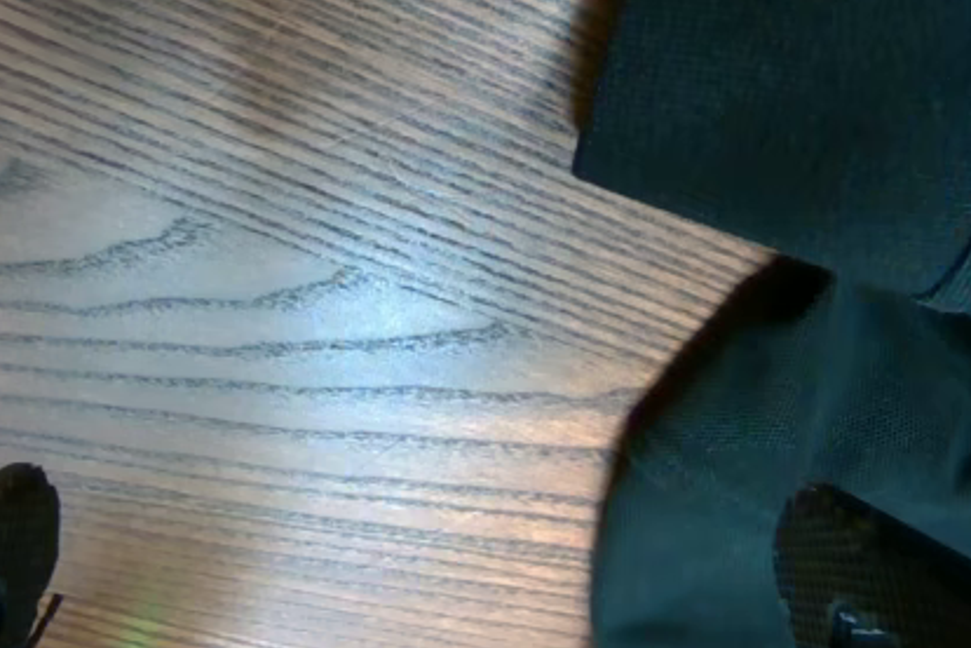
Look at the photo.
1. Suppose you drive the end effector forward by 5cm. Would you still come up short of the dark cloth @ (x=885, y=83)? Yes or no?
No
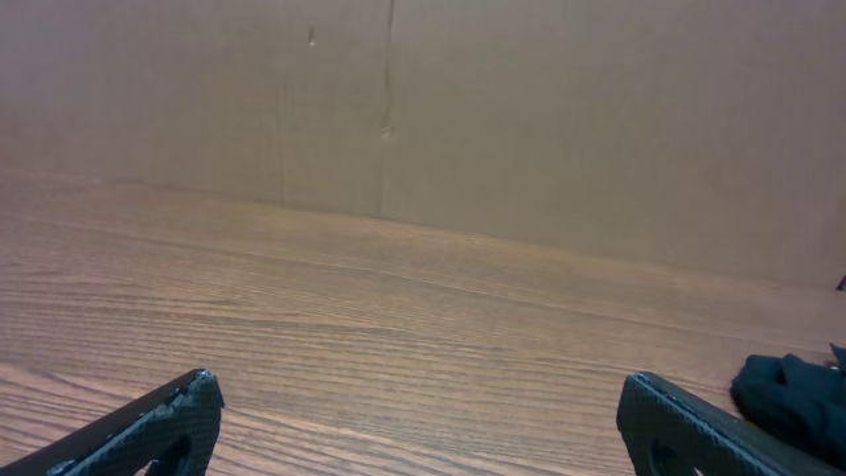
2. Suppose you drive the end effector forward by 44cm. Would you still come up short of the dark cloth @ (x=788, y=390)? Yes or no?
No
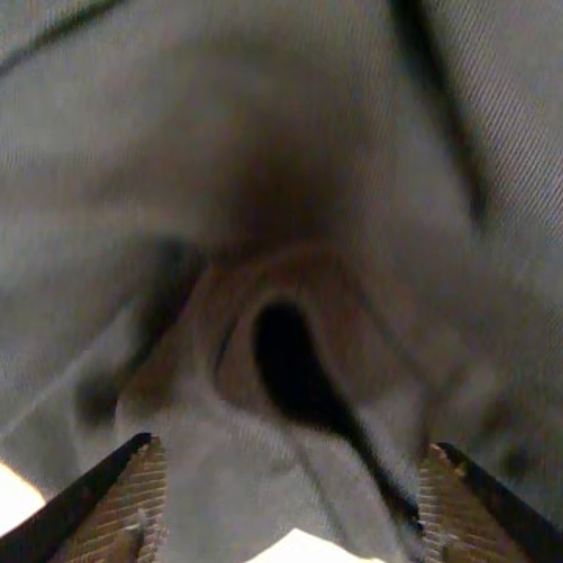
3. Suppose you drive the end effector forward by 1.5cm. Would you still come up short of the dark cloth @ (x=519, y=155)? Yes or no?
Yes
